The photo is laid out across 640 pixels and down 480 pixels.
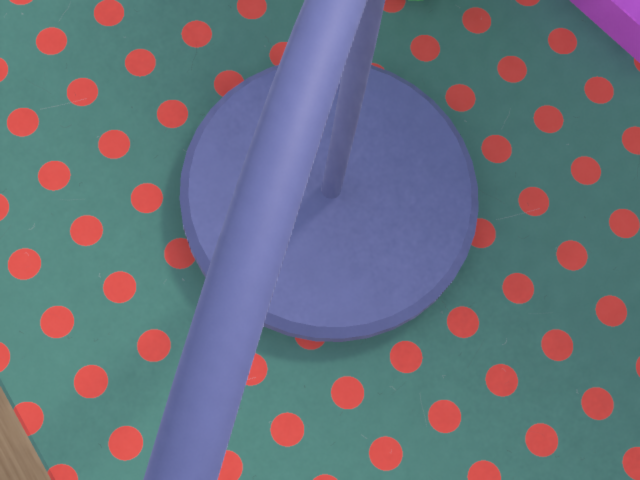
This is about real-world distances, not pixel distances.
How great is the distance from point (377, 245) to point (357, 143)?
0.061 metres

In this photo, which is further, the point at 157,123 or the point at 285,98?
the point at 157,123

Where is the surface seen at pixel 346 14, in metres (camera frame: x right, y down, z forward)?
(0.005, -0.042, 0.202)

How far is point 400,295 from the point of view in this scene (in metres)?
0.588

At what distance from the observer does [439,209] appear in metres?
0.606

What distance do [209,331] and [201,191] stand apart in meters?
0.432

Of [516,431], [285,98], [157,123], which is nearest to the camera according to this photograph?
[285,98]

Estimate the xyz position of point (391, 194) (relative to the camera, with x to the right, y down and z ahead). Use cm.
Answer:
(4.0, -2.5, 60.6)

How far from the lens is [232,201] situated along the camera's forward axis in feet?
0.594

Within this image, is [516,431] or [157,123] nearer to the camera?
[516,431]

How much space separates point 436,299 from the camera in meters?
0.597

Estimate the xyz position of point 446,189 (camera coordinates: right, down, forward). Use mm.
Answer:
(70, -28, 610)

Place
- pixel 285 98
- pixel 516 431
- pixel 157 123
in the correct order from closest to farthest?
1. pixel 285 98
2. pixel 516 431
3. pixel 157 123

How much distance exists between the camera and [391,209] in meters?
0.604

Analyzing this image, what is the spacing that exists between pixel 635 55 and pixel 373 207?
0.640 feet

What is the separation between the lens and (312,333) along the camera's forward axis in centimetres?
58.2

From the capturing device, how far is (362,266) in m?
0.592

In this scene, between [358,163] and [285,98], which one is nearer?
[285,98]

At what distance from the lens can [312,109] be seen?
0.187m

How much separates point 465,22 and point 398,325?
0.198 metres

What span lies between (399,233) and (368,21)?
0.240m

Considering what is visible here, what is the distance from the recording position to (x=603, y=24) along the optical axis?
0.664 meters

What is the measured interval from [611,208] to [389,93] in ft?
0.474
